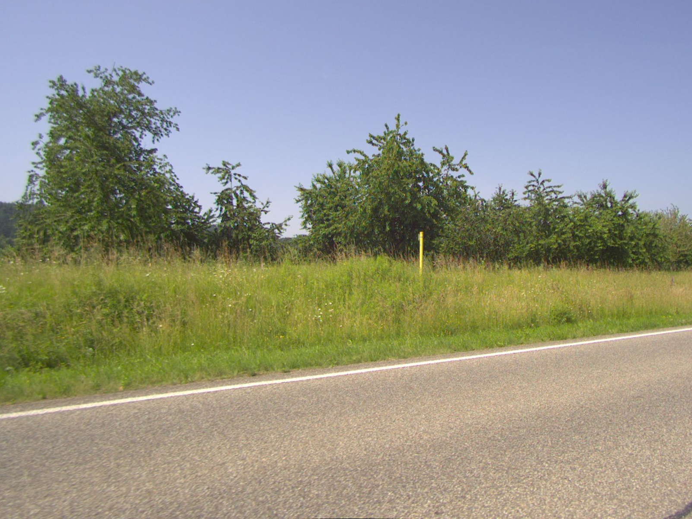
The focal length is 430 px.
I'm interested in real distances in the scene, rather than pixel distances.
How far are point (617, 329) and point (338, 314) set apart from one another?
21.5ft

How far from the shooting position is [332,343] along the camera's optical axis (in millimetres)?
7644

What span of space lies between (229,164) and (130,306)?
1980 centimetres

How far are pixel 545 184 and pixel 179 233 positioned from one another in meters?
26.4

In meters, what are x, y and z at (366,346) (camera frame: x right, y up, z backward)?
(0.34, -1.41, -7.21)

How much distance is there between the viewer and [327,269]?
1086cm

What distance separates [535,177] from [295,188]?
1702cm

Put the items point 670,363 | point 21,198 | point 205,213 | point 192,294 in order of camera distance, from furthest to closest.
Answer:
point 205,213 → point 21,198 → point 192,294 → point 670,363

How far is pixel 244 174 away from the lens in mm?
26802

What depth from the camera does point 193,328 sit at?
792cm

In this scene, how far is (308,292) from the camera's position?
10483 millimetres

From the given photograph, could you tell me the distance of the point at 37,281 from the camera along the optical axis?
26.8 feet

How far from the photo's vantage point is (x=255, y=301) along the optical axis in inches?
373

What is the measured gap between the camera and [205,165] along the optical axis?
85.2 ft

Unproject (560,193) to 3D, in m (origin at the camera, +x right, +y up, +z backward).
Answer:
(15.18, 4.47, -29.82)

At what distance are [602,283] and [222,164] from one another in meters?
21.1

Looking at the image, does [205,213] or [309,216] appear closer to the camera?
[309,216]

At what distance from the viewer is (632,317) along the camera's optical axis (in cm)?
1192

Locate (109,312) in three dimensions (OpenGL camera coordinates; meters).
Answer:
(-4.20, -0.89, -7.63)

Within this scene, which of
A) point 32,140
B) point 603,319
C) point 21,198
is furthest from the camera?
point 21,198

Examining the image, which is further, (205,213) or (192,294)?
(205,213)

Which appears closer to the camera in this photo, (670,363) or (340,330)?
(670,363)

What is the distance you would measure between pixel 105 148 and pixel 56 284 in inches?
635
